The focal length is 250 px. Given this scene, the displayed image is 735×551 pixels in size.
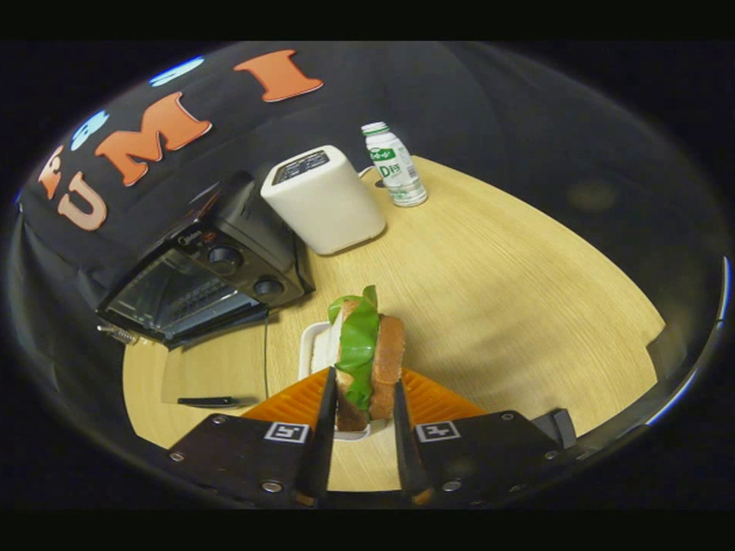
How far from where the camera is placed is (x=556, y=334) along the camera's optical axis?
18.1cm

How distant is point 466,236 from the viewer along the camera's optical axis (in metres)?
0.306

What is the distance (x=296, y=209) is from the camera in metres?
0.297

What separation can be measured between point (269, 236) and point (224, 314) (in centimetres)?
15.7

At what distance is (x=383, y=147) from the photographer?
0.323m

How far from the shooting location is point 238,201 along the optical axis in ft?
0.864

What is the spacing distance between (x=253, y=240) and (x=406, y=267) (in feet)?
0.603

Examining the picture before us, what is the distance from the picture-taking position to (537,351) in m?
0.180

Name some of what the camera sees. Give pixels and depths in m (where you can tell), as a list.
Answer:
- small white bottle (394, 164): 0.343 m
- black toaster oven (204, 275)
- white toaster (325, 200): 0.295 m
- white tray (308, 348): 0.228 m
- wooden table (495, 291): 0.237 m
- sandwich (365, 351): 0.128 m

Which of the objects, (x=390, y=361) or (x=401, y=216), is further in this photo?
(x=401, y=216)

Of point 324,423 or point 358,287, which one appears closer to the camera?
point 324,423

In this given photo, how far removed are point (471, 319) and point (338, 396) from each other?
6.37 inches

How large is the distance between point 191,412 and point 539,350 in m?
0.497

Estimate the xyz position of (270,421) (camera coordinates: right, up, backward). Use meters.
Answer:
(-0.038, -0.066, -0.078)

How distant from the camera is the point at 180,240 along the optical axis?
19.4 cm

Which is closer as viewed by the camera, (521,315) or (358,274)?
(521,315)

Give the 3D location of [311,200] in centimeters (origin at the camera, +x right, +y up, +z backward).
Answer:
(-6.8, 10.7, -29.1)

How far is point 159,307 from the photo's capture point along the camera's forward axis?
38.4 centimetres
